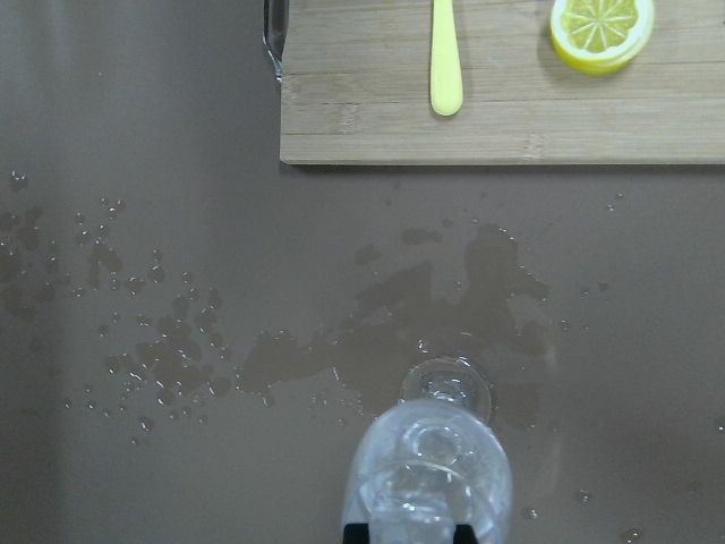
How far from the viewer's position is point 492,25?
37.6 cm

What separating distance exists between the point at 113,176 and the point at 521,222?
1.117 feet

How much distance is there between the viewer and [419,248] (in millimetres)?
402

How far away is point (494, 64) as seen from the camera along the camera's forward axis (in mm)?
377

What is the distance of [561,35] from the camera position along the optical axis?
0.349 m

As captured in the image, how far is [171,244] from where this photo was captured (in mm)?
440

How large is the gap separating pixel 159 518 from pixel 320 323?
224 mm

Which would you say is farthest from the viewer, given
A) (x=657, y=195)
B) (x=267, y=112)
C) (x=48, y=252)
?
(x=48, y=252)

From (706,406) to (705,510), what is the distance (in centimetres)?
7.3

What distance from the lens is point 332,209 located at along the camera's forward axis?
16.30 inches

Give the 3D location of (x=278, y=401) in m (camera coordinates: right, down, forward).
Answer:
(-0.070, 0.107, 0.425)

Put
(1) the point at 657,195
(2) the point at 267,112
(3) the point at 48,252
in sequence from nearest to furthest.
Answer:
(1) the point at 657,195 < (2) the point at 267,112 < (3) the point at 48,252

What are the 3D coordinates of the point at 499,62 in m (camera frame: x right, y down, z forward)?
(0.097, -0.149, 0.376)

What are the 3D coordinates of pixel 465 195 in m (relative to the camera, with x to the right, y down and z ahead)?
(0.077, -0.057, 0.398)

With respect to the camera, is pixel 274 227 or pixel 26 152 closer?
pixel 274 227

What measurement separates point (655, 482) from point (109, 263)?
0.461m

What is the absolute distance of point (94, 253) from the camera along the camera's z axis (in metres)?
0.456

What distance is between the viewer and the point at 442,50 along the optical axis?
37.6cm

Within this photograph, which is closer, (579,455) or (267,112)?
(579,455)

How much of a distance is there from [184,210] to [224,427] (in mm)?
184

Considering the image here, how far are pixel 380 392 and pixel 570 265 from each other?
17.1cm

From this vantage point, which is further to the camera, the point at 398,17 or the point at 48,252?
the point at 48,252

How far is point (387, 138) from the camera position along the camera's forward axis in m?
0.393
